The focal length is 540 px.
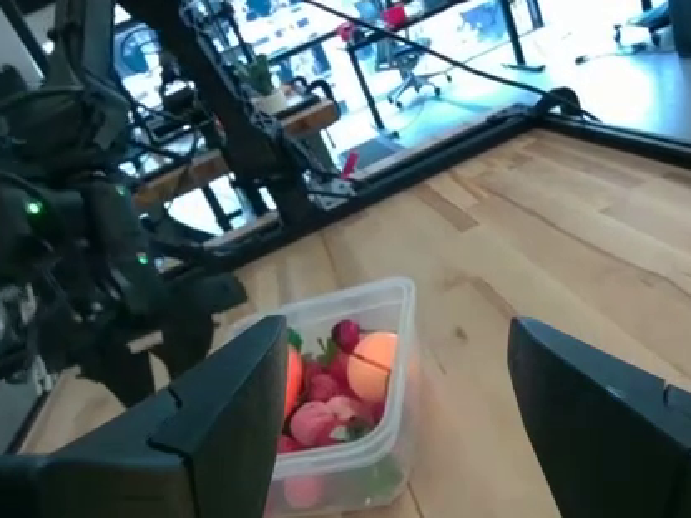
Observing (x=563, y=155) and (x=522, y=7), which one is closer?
(x=563, y=155)

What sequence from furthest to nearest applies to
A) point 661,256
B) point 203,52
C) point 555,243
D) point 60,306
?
point 203,52 → point 555,243 → point 661,256 → point 60,306

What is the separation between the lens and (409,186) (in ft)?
2.588

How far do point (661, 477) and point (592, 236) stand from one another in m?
0.472

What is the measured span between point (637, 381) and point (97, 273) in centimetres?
38.2

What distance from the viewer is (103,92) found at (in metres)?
0.425

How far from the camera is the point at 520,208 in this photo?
59.4 centimetres

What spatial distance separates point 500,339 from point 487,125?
1.650 ft

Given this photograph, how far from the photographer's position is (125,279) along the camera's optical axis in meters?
0.391

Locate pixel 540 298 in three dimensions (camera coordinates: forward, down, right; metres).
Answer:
(0.445, 0.032, 0.163)

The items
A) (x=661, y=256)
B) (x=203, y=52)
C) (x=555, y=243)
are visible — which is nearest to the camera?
(x=661, y=256)

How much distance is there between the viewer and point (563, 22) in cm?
421.4

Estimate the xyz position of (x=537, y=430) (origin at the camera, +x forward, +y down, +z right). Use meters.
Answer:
(0.093, 0.030, 0.033)

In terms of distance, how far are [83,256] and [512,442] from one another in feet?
1.038

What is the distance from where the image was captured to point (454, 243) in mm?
588

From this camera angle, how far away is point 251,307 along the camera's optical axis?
65.1 cm

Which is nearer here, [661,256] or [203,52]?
[661,256]

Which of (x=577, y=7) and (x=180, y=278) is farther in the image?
(x=577, y=7)

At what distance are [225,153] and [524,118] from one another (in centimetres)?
44.1

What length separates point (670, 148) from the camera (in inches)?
21.38

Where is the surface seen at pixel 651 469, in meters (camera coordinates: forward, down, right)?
(0.063, 0.025, 0.037)

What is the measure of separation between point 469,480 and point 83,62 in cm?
41.8

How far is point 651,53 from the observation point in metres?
3.937
